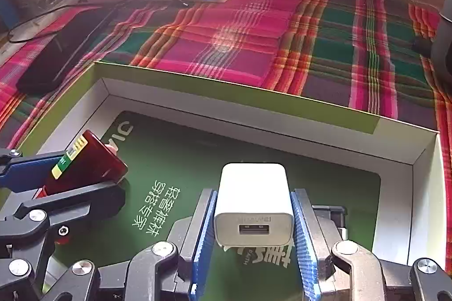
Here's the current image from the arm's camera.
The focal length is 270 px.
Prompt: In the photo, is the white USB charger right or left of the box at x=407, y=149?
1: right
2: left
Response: 2: left

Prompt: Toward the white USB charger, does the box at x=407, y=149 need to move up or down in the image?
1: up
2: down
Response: 2: down

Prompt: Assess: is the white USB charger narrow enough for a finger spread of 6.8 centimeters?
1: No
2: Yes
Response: 2: Yes

